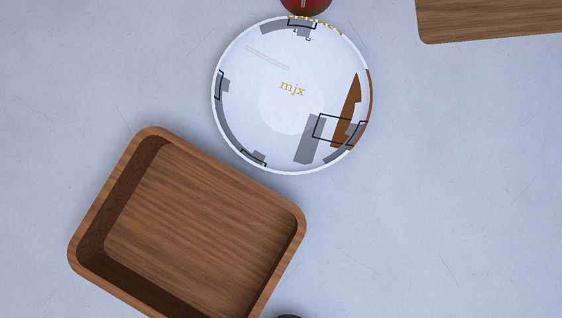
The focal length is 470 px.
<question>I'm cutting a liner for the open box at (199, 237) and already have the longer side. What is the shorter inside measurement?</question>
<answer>11.6 centimeters</answer>
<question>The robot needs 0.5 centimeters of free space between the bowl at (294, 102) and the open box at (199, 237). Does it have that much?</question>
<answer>yes</answer>
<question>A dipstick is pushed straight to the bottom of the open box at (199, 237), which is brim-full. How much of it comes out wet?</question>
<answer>5.8 centimeters</answer>
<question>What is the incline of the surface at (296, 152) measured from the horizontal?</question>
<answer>38 degrees</answer>
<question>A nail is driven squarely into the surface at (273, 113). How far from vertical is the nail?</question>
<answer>0 degrees</answer>
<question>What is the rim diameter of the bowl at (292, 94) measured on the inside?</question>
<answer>13.3 centimeters</answer>
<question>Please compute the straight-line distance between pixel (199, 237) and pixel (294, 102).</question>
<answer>15.0 centimeters</answer>
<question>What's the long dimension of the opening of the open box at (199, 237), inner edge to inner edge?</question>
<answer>14.1 centimeters</answer>
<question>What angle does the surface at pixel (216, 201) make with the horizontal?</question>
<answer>0 degrees</answer>
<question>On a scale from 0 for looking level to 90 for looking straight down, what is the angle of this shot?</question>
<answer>85 degrees</answer>
